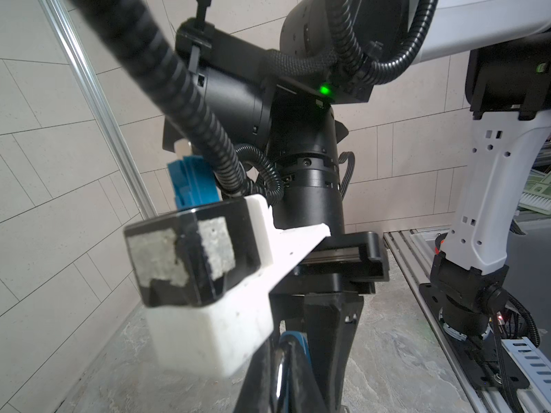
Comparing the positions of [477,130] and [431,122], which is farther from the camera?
[431,122]

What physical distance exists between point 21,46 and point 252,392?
2.509 ft

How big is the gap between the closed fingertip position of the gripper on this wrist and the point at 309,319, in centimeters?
2.6

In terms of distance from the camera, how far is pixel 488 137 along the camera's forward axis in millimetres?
279

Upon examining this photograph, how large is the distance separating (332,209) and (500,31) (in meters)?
0.185

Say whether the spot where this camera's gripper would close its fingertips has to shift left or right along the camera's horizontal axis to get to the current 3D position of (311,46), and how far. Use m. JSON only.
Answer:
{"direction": "right", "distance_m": 0.022}

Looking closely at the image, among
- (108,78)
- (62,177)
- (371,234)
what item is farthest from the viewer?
(108,78)

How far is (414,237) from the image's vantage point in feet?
2.053

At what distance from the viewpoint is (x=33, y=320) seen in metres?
0.440

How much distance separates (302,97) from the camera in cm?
15.2

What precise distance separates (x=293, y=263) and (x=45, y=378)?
66.2 cm

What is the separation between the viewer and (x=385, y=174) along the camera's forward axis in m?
0.631

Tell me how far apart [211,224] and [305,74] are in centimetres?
11.4

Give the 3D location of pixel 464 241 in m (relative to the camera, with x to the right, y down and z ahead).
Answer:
(0.264, 0.046, 0.321)

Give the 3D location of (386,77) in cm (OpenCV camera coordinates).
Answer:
(5.9, -6.3, 12.6)

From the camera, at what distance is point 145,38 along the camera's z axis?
3.8 cm

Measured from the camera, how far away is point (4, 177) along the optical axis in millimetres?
435

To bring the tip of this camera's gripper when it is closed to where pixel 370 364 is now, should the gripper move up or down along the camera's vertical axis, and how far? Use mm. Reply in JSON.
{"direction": "down", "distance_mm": 195}

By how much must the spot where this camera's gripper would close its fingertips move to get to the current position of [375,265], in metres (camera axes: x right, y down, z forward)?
(0.049, -0.029, 0.019)

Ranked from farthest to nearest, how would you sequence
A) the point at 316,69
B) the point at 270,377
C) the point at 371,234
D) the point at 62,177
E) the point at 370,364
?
the point at 62,177 → the point at 370,364 → the point at 316,69 → the point at 371,234 → the point at 270,377

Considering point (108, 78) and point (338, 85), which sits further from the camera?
point (108, 78)

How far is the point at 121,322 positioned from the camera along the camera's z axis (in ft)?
1.855

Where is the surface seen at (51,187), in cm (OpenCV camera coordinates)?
(-49.2, -4.0, 50.7)

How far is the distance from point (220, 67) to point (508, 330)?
0.568 m

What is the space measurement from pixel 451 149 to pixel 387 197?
7.15 inches

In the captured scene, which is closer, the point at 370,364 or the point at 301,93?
the point at 301,93

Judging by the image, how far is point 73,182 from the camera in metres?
0.554
